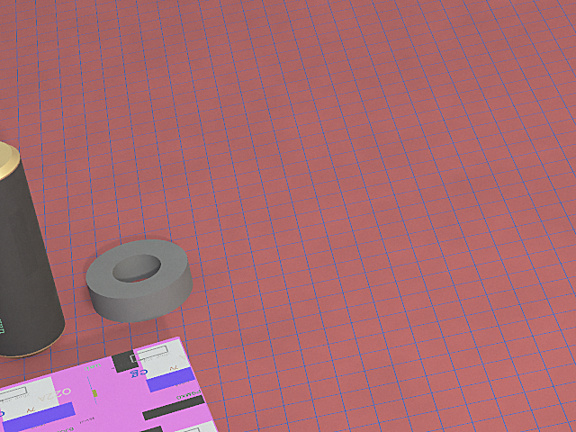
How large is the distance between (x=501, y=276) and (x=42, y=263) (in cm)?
28.7

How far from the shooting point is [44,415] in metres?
1.092

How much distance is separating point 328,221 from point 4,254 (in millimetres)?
235

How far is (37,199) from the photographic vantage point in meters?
1.410

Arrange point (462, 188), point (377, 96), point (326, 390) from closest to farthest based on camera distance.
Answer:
point (326, 390) → point (462, 188) → point (377, 96)

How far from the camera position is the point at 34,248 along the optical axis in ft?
3.982

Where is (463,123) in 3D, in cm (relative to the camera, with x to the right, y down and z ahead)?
(12.5, -6.6, 140.4)

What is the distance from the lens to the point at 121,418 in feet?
3.537

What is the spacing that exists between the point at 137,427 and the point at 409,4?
608 millimetres

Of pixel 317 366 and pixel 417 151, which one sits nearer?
pixel 317 366

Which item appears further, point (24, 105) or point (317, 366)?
point (24, 105)

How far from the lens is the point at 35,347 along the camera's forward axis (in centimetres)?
123.9

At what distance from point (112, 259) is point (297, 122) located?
21.8cm

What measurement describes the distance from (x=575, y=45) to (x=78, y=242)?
1.331ft

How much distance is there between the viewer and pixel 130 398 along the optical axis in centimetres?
109.3

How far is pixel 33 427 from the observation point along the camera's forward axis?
1.085 metres

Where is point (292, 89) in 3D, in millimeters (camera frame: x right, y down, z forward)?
(3, -95, 1487)

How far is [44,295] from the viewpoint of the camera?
48.42 inches

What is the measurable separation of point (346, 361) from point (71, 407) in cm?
18.2

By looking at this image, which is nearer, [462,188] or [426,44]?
[462,188]

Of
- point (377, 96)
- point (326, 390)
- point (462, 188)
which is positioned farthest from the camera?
point (377, 96)

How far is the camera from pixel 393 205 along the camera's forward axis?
1327mm

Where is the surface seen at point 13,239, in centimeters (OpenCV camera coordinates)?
(-16.7, 1.4, 119.8)
